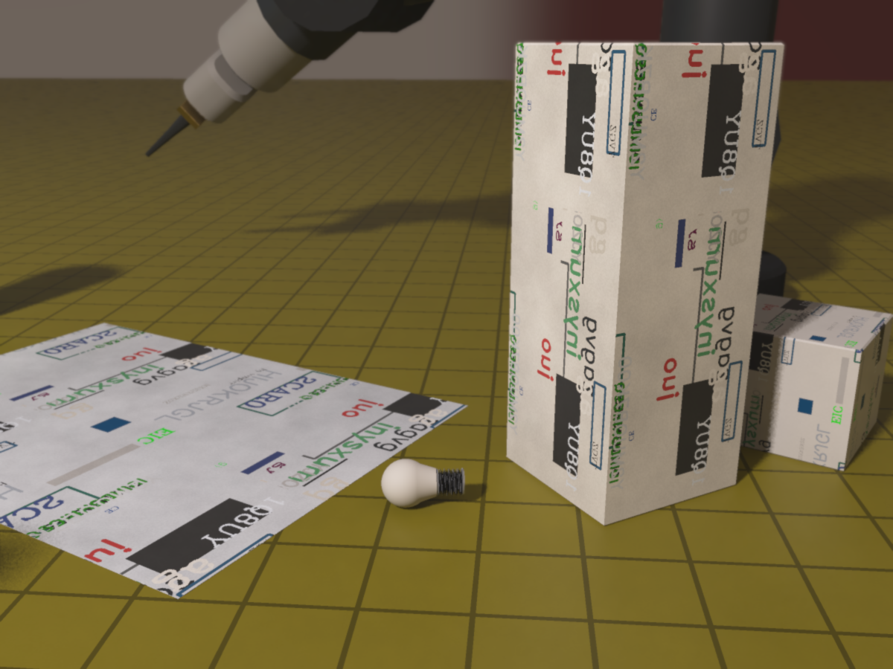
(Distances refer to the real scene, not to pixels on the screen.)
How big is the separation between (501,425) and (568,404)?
0.307 feet

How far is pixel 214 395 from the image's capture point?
1.671 ft

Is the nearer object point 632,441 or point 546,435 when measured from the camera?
point 632,441

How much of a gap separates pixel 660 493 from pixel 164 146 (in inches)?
60.76

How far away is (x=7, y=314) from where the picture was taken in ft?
2.170

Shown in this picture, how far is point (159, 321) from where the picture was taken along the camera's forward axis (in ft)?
2.113

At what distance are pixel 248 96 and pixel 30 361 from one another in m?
0.277

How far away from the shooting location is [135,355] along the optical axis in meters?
0.573

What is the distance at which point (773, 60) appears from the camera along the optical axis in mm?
347

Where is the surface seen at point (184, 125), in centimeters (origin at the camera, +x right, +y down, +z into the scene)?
(-21.7, -17.3, 74.4)

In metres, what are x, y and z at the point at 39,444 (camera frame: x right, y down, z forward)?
(-0.202, 0.054, 0.447)

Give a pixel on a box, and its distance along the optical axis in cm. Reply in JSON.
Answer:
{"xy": [635, 264], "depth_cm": 34.1}

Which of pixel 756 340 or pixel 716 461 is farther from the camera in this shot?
pixel 756 340

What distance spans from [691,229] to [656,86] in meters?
0.059

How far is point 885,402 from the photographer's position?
499mm

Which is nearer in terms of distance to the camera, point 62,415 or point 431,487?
point 431,487

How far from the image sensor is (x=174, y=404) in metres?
0.497

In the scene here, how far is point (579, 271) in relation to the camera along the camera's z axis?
0.359 metres
